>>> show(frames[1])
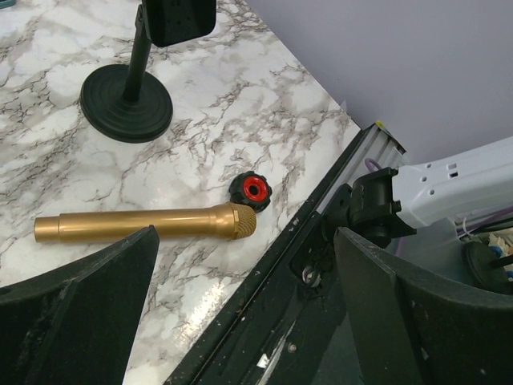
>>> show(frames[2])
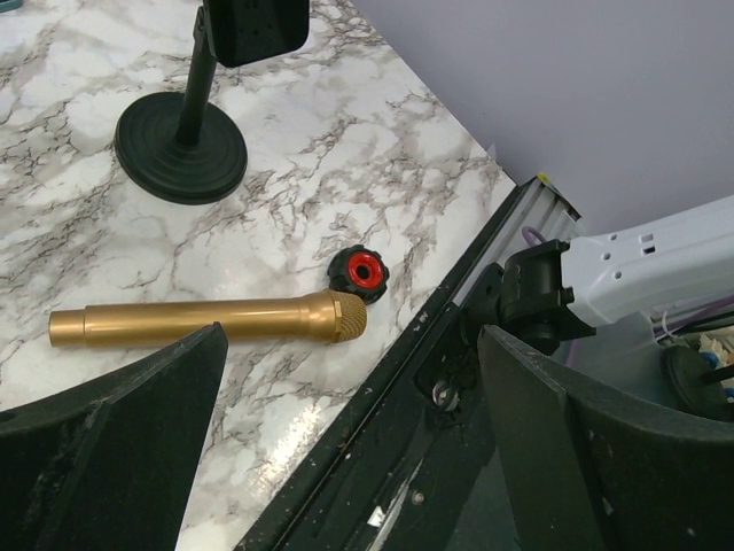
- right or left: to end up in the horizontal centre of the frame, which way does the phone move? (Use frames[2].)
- right
